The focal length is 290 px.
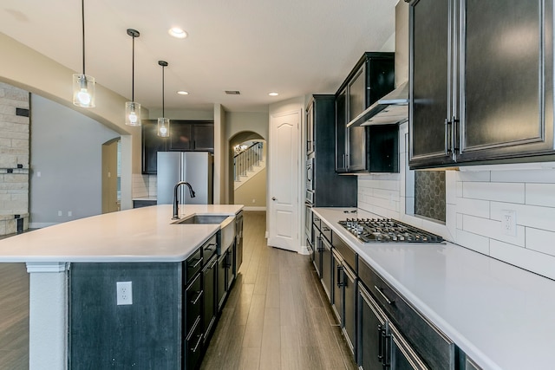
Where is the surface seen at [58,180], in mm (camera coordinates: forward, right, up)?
(7312, -5528, 109)

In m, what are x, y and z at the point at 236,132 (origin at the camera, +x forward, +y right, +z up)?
(6.52, -0.93, 1.19)

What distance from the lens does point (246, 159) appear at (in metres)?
12.4

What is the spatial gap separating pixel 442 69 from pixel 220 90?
13.5ft

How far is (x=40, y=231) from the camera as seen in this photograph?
205 centimetres

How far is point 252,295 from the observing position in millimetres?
3258

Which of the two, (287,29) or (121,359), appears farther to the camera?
(287,29)

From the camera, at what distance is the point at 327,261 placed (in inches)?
116

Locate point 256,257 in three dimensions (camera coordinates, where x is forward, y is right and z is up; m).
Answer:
(4.82, -0.35, -1.21)

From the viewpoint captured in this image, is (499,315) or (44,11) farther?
(44,11)

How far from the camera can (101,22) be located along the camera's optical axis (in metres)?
2.74

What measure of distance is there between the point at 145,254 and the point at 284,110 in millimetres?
4390

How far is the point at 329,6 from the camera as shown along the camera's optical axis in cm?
248

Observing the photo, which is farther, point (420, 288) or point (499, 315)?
point (420, 288)

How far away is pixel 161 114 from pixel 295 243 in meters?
4.04

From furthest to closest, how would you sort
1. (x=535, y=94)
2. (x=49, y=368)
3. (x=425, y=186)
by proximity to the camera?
(x=425, y=186) > (x=49, y=368) > (x=535, y=94)

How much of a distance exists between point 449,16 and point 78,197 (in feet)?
28.0

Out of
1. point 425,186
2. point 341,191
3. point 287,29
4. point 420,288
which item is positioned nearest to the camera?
point 420,288

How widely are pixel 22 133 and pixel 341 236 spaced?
8117 mm

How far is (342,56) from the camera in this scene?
353 centimetres

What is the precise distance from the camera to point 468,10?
1.15 meters

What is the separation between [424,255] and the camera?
5.09 ft

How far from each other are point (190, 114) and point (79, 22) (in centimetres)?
369
